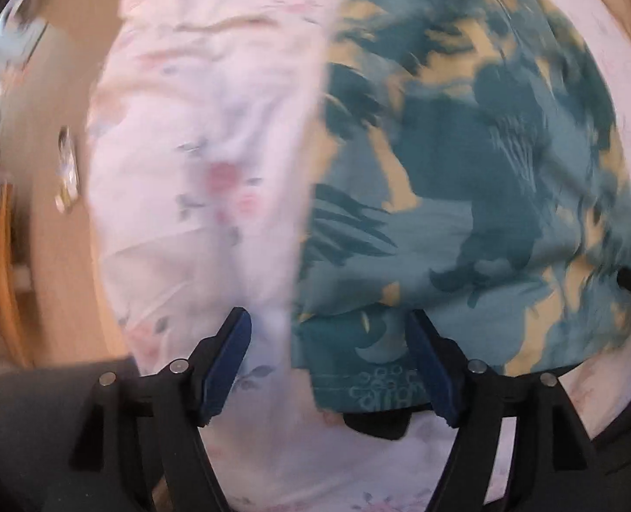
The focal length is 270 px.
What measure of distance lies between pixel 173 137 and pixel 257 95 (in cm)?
5.1

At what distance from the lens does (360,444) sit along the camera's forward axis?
0.390 ft

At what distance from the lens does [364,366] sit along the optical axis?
0.11 meters

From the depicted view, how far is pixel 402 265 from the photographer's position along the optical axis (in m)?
0.11

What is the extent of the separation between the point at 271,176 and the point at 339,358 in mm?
90

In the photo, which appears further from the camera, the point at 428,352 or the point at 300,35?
the point at 300,35

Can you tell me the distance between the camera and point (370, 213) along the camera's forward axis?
0.11 m

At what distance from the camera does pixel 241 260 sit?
0.12 m

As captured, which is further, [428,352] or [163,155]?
[163,155]

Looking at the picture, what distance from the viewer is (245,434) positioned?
0.395 ft

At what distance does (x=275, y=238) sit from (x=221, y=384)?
6.8 centimetres

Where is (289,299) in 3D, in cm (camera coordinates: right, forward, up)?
(-1.2, 12.1, -2.0)

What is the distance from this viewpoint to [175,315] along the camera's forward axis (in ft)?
0.40

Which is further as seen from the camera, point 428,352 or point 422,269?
point 422,269

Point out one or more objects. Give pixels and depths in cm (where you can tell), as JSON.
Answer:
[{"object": "wooden floor", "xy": [47, 208]}, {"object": "white floral bedsheet", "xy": [203, 173], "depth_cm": 12.2}, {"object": "chair leg", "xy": [3, 269]}, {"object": "pants", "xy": [465, 191]}]

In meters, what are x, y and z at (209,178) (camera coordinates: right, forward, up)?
(-0.053, 0.122, 0.038)

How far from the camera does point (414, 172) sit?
110mm

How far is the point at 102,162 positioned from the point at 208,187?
0.273ft
